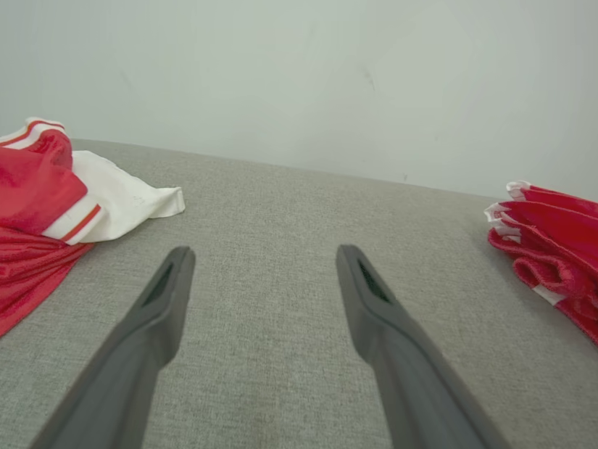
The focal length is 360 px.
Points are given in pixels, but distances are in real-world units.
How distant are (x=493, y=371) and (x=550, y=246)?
117mm

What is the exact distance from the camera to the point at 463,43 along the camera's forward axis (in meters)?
0.588

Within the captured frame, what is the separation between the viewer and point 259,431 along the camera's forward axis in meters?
0.170

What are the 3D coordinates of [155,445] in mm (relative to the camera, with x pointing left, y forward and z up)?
(63, 156, -98)

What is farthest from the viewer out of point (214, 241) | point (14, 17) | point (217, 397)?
point (14, 17)

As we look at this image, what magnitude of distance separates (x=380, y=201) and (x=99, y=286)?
27.0 centimetres

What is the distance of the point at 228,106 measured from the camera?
0.630 m

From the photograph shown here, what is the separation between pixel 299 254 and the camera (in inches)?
10.73

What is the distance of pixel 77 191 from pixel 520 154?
74.9 cm

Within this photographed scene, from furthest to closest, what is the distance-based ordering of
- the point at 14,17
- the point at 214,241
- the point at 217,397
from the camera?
1. the point at 14,17
2. the point at 214,241
3. the point at 217,397

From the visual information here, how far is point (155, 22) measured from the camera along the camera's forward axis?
547mm

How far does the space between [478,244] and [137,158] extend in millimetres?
348

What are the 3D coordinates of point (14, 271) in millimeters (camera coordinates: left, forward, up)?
(162, 187, -28)

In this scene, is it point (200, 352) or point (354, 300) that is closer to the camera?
point (354, 300)

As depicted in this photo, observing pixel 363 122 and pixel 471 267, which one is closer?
pixel 471 267

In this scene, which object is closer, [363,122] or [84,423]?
[84,423]

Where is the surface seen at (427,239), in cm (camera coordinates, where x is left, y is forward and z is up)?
(-10.8, 32.3, -1.2)

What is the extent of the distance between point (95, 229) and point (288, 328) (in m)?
0.137

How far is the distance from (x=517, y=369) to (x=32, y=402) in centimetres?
26.1

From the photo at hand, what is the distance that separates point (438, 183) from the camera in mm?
738

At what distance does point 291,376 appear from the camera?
194 mm

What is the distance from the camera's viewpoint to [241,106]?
63.1cm

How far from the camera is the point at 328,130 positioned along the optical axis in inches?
26.17
